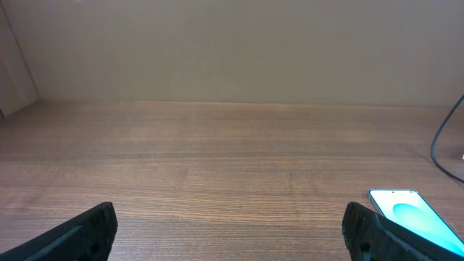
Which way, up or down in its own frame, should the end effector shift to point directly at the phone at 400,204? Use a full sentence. To aim directly at the phone at 400,204, the end effector must shift, in its own frame, down.
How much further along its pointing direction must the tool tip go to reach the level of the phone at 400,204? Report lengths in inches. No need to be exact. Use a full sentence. The gripper's remaining advance to be level with the phone at 400,204 is 7 in.
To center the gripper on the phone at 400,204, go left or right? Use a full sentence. For alignment with the phone at 400,204, the direction of travel is right.
